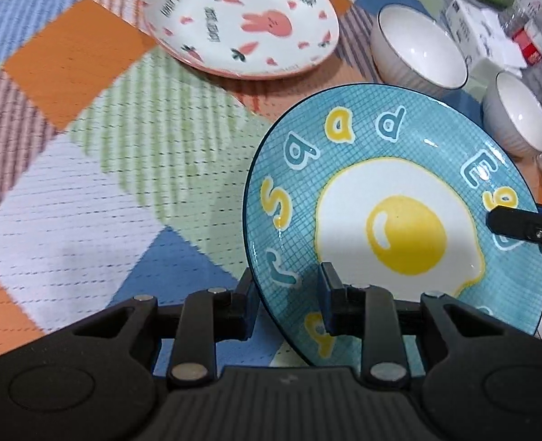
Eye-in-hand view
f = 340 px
The blue plate @ (x=396, y=196) is at a depth of 19.6 cm.
In this image, the depth of the rabbit-and-carrot plate @ (x=246, y=14) is roughly 31.0 cm.
The z-distance from the camera to the patchwork table @ (x=55, y=186) is 22.4 cm.
